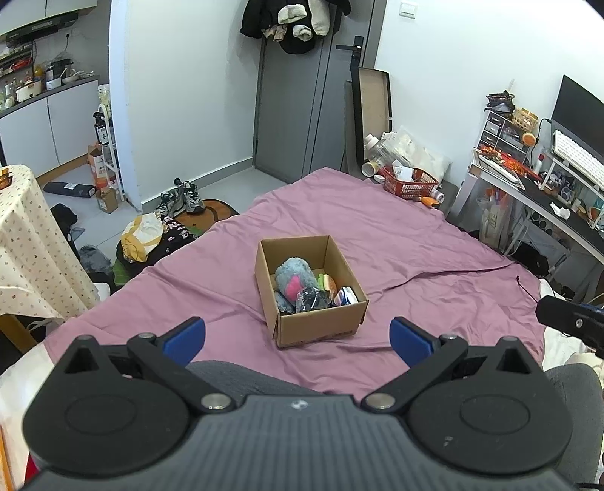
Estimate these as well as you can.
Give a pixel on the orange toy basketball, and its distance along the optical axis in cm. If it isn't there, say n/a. n/a
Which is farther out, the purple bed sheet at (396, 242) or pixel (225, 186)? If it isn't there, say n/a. That's pixel (225, 186).
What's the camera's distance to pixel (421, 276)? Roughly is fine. 62 cm, roughly.
